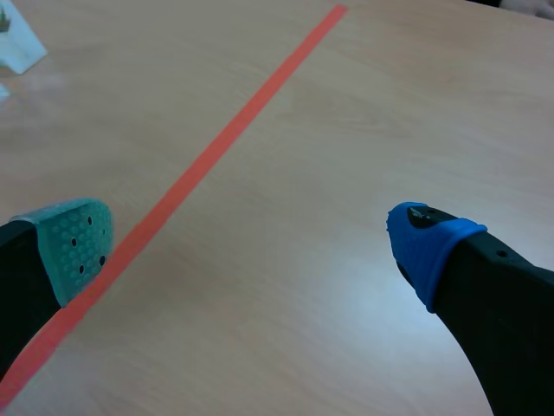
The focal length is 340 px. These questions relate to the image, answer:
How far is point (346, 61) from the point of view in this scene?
0.422 m

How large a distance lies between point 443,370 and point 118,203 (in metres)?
0.308

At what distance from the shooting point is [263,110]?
0.381 metres

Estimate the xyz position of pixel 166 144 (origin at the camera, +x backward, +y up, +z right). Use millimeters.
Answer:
(-359, 66, -123)

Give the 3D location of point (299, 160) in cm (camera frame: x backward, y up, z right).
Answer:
(-34.2, 4.6, 1.7)

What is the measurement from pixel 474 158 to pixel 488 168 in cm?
1.6

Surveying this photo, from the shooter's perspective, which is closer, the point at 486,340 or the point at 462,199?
the point at 486,340

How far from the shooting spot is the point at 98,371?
245 millimetres

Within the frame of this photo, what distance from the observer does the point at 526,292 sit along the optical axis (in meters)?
0.064

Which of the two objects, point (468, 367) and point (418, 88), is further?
point (418, 88)

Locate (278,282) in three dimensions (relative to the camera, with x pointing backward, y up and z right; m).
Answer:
(-0.276, -0.062, -0.003)

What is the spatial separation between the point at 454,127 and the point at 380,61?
0.427 ft

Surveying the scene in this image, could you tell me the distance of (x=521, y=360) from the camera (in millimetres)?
66

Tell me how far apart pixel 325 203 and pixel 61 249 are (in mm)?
247

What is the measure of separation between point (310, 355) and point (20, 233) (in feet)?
0.703

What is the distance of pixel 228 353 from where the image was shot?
0.816ft

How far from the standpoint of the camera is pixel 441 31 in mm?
448

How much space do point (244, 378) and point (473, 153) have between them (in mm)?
299

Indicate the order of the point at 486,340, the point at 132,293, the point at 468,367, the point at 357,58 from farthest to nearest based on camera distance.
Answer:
1. the point at 357,58
2. the point at 132,293
3. the point at 468,367
4. the point at 486,340

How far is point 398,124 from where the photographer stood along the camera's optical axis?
0.363 meters

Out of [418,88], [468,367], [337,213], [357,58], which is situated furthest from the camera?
[357,58]

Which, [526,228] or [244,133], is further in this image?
[244,133]

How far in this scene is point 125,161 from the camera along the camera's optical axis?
13.70 inches
